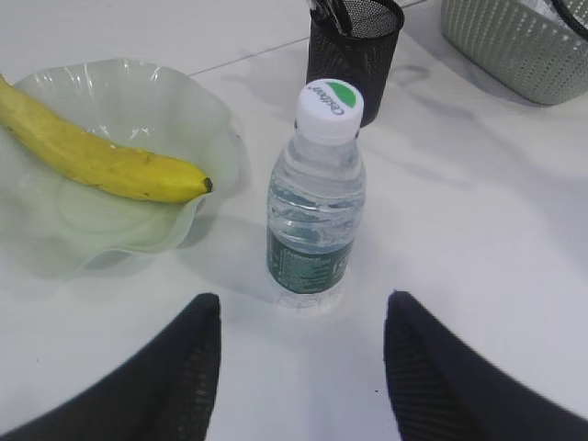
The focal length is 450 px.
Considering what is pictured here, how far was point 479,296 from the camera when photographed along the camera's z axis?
13.95 inches

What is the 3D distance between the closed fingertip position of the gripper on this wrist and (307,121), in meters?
0.117

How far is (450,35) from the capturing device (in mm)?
549

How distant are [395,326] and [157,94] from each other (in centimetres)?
36.8

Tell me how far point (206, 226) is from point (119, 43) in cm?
27.8

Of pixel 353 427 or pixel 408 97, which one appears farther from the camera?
pixel 408 97

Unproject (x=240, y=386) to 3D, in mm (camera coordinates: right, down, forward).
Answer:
(-37, 120, 303)

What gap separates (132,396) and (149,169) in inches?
11.84

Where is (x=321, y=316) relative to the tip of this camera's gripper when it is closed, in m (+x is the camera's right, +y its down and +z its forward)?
(0.017, 0.050, 0.215)

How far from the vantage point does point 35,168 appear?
387 millimetres

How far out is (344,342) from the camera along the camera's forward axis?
0.325 meters

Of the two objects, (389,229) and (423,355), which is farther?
(389,229)

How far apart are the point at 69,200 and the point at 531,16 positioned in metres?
0.456

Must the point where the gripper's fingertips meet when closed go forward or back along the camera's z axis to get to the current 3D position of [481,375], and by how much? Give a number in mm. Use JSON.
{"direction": "back", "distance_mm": 41}

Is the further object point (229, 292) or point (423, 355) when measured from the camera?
point (229, 292)

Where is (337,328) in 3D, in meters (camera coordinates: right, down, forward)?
(0.031, 0.090, 0.331)

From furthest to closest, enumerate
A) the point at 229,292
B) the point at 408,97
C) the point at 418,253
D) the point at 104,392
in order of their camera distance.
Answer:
the point at 408,97, the point at 418,253, the point at 229,292, the point at 104,392

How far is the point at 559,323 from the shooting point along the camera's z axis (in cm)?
34.5

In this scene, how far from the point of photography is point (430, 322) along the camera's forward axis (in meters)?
0.099

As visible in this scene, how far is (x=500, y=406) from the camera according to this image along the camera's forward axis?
69mm

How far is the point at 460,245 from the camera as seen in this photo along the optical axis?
1.251ft

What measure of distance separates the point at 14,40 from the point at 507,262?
21.96 inches

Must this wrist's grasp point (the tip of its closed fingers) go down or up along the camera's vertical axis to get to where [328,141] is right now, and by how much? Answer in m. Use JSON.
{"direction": "up", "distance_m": 0.063}

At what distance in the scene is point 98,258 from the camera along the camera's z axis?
353 millimetres

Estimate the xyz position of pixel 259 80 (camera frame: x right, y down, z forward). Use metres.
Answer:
(-0.039, -0.138, 0.496)

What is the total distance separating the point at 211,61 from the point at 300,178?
326 mm

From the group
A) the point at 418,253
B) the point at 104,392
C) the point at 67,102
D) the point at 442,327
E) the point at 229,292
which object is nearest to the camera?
the point at 104,392
